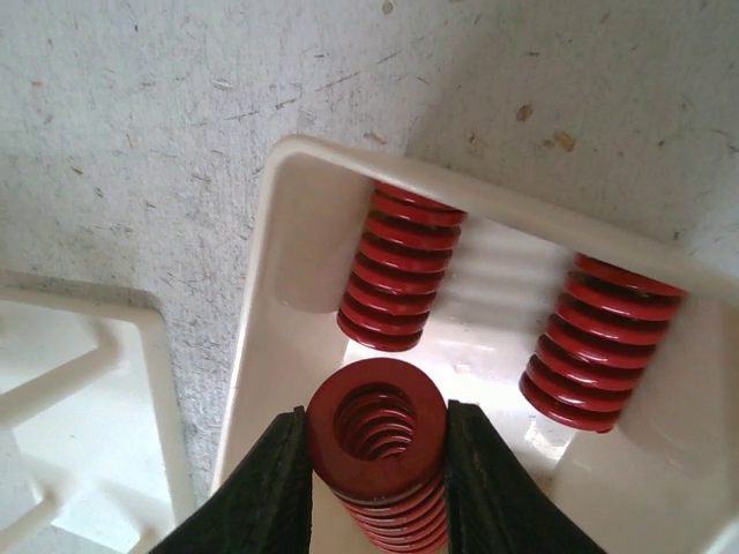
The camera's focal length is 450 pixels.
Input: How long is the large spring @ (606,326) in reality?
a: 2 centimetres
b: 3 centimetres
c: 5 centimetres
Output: c
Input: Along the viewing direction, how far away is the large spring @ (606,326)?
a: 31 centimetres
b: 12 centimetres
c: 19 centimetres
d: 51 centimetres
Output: b
